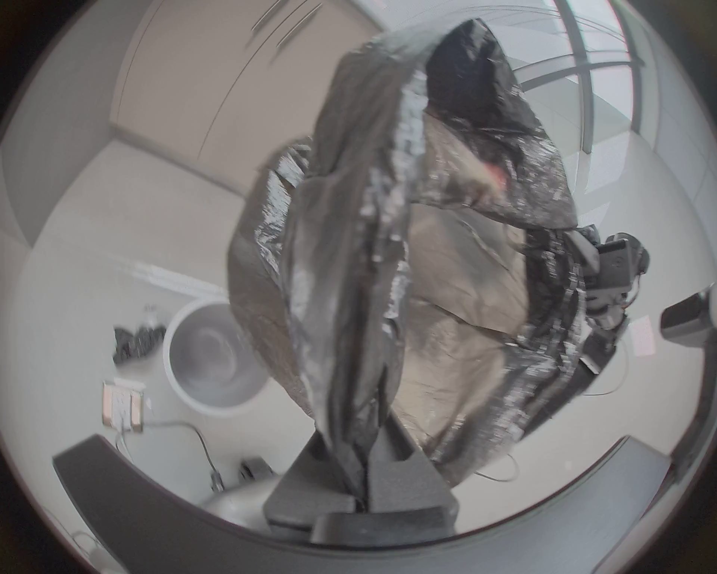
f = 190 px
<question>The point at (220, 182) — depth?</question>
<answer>About 62.7 cm</answer>
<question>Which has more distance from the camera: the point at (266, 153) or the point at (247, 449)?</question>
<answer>The point at (266, 153)</answer>
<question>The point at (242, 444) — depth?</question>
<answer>About 41.7 cm</answer>
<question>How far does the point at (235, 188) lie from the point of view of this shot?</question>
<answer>About 66.5 cm</answer>
